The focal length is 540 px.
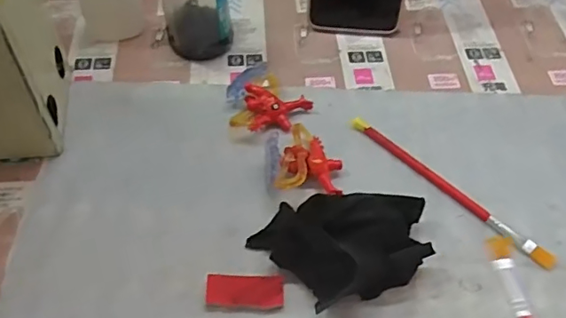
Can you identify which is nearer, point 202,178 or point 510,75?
point 202,178

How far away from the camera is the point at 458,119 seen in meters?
0.394

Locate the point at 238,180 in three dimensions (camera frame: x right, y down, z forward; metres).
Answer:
(-0.030, 0.014, 0.356)

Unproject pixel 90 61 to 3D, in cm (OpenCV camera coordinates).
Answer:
(-15.0, -7.6, 42.2)

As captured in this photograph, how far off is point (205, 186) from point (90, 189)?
2.85 inches

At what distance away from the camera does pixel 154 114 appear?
38.5 centimetres

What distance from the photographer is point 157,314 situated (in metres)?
0.297

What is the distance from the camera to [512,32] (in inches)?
17.83

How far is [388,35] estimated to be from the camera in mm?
447

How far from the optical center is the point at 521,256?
324 mm

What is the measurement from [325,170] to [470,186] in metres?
0.099

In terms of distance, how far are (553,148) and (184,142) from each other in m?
0.257

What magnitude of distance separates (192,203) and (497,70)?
0.260m

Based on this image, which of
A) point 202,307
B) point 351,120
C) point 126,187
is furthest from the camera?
point 351,120

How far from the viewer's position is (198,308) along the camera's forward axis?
0.300m

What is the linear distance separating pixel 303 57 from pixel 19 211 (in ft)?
0.767

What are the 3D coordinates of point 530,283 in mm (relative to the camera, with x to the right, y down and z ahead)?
(145, 73, 315)

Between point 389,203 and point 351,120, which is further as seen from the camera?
point 351,120

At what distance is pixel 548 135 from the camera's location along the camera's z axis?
383 mm

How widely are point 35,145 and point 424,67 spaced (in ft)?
0.952

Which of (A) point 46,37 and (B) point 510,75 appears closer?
(A) point 46,37

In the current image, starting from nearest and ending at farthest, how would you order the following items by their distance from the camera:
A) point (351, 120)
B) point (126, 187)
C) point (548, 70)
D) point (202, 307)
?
point (202, 307) → point (126, 187) → point (351, 120) → point (548, 70)

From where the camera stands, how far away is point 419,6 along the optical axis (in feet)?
1.537
